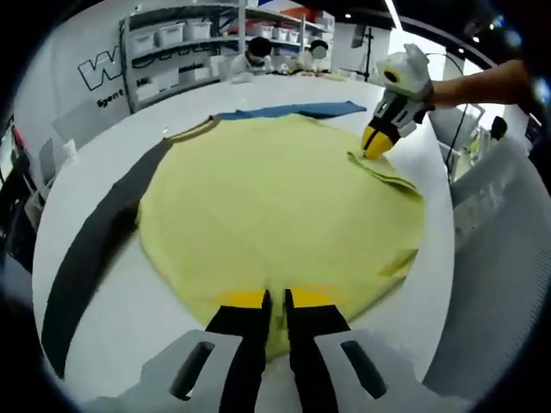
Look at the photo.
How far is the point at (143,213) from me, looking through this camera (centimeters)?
Roughly 16.2 centimeters

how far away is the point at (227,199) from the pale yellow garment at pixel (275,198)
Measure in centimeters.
Roughly 5.0 centimeters

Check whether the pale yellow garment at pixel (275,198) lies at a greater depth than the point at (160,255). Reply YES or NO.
YES

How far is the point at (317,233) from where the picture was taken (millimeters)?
Roughly 156 millimeters

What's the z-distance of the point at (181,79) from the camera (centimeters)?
Roughly 173.5 centimeters

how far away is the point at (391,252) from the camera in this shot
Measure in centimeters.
Roughly 14.0 centimeters

